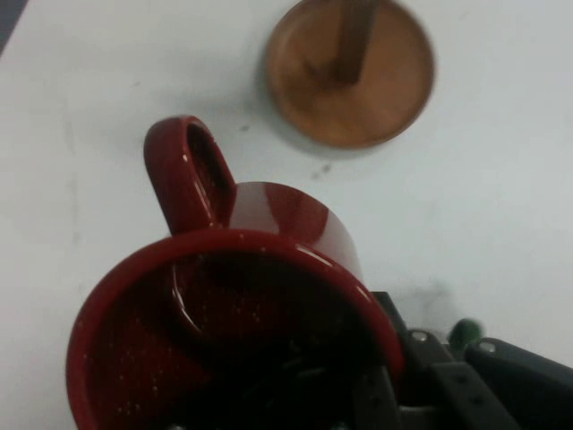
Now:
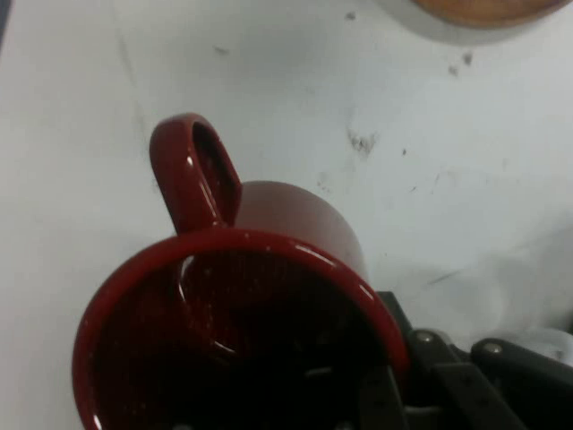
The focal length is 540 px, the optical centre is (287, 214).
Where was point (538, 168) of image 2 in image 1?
[373, 253]
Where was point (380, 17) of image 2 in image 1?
[268, 131]
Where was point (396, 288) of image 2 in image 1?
hidden
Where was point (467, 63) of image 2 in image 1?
[327, 170]
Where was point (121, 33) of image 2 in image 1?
[69, 117]
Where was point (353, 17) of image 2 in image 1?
[248, 128]
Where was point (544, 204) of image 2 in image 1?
[376, 280]
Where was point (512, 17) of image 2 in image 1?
[358, 142]
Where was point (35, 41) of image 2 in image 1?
out of view
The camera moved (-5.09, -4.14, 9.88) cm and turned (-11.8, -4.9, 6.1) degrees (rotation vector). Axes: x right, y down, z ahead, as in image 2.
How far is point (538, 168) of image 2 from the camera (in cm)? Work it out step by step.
Same point in image 1: (373, 253)
Lens distortion: small
With the camera's turn undone = (373, 253) rotated by (11.8, 4.9, -6.1) degrees = (420, 129)
Parallax in x = 420 − 538 = -118 px
Pixels from centre = 420 − 287 = 133 px
Depth = (focal length × move right − pixels from centre × move ahead) ÷ parallax = (540 × (-5.09) − 133 × 9.88) ÷ (-118) = (-2748.6 − 1314.04) ÷ (-118) = -4062.64 ÷ (-118) = 34.4 cm
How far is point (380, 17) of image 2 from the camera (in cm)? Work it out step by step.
Same point in image 1: (268, 131)
Lens distortion: small
With the camera's turn undone = (268, 131) rotated by (11.8, 4.9, -6.1) degrees = (299, 12)
Parallax in x = 299 − 380 = -81 px
Pixels from centre = 299 − 287 = 12 px
Depth = (focal length × move right − pixels from centre × move ahead) ÷ parallax = (540 × (-5.09) − 12 × 9.88) ÷ (-81) = (-2748.6 − 118.56) ÷ (-81) = -2867.16 ÷ (-81) = 35.4 cm
